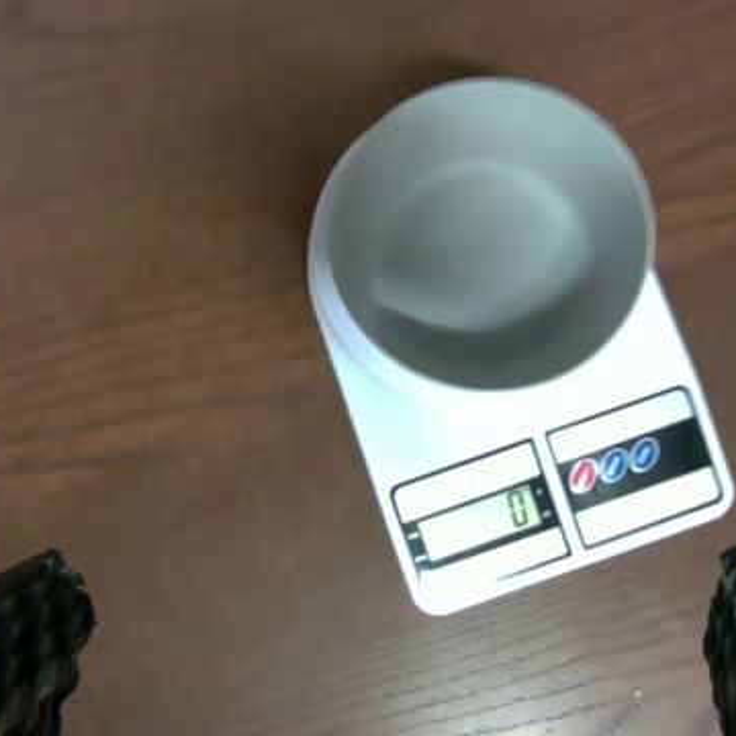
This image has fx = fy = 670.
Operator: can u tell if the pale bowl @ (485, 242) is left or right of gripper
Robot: Right, I think.
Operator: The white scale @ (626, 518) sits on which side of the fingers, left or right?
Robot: Right!
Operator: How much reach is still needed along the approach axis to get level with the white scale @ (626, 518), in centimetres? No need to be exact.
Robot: It's 16 centimetres.
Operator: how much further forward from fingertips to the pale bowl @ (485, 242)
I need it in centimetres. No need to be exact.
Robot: About 21 centimetres, forward only.
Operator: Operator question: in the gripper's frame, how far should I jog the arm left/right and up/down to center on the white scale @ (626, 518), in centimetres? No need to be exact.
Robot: It's 10 centimetres right and 12 centimetres down in the gripper's frame.
